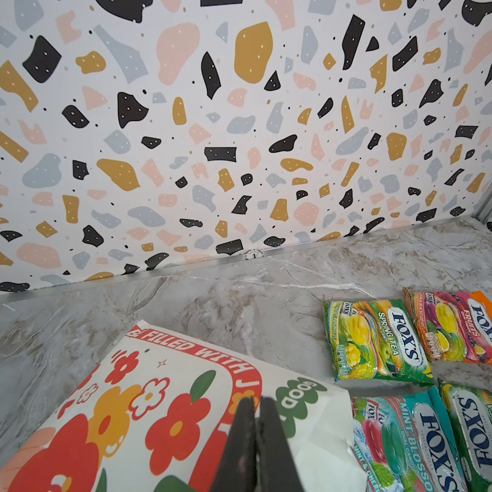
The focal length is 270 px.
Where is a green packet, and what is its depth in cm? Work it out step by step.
Pixel: (370, 332)
Edge pixels: (329, 344), (420, 342)
Span in the image = √((420 − 329)² + (344 − 342)²) = 91 px
Physical span ≈ 14.5 cm
Depth = focal length × physical span ÷ span in the image = 270 × 14.5 ÷ 91 = 43.0 cm
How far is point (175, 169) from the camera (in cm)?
44.5
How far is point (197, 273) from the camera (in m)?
0.539
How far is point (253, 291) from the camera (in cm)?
51.2
